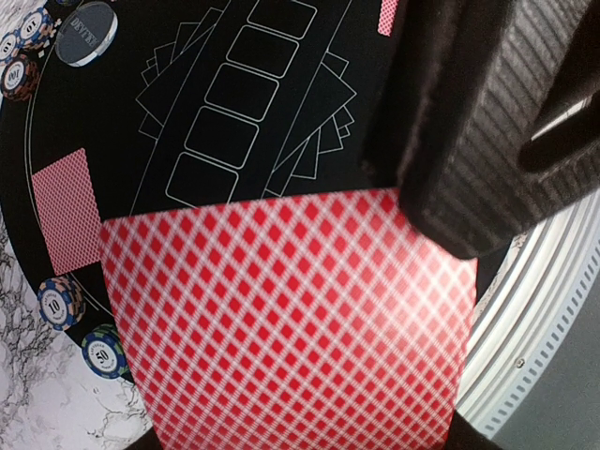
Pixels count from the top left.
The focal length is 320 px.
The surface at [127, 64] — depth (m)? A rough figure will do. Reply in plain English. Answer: Relative to the camera, the surface at [127, 64] sits at a depth of 0.19 meters.
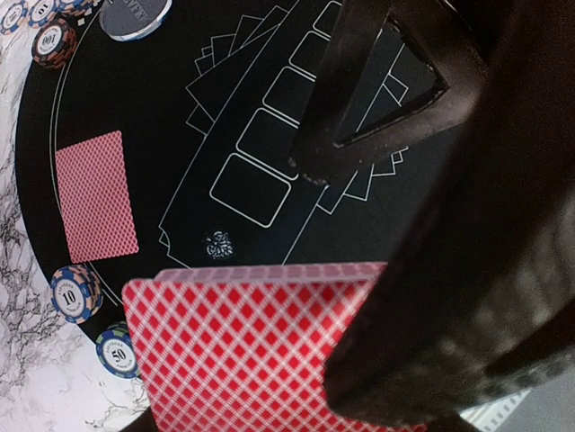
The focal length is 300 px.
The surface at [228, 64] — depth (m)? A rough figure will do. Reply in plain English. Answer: Relative to the camera, the surface at [228, 64] sits at a depth of 0.19 meters.
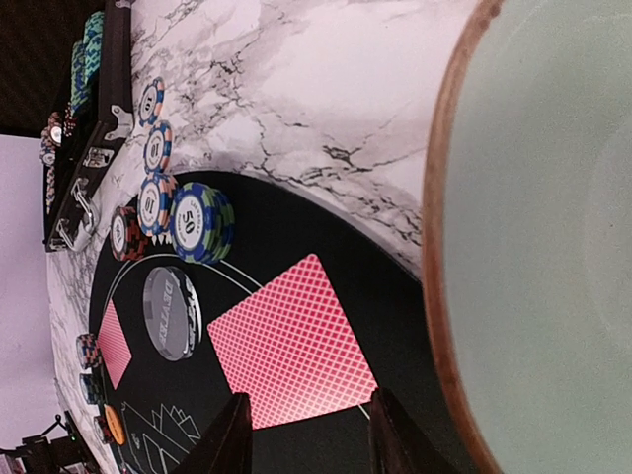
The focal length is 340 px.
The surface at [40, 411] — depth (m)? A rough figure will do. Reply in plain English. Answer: Relative to the camera, the surface at [40, 411] sits at a depth of 0.61 meters.
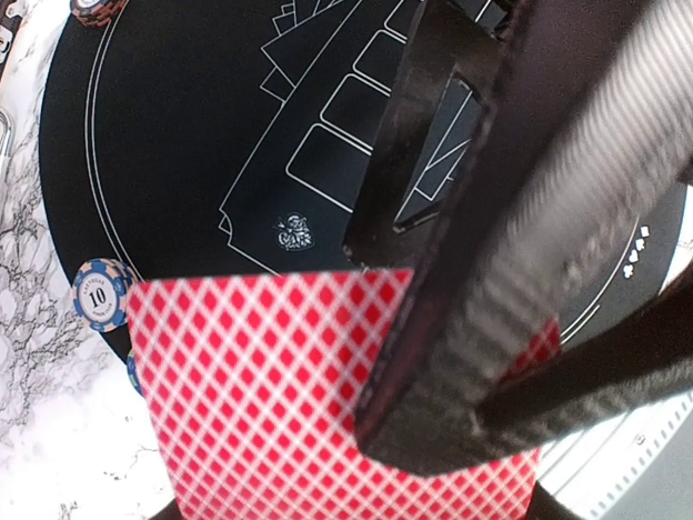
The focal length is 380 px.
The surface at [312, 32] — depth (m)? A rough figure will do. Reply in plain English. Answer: Relative to the camera, the surface at [312, 32] sits at a depth of 0.19 meters.
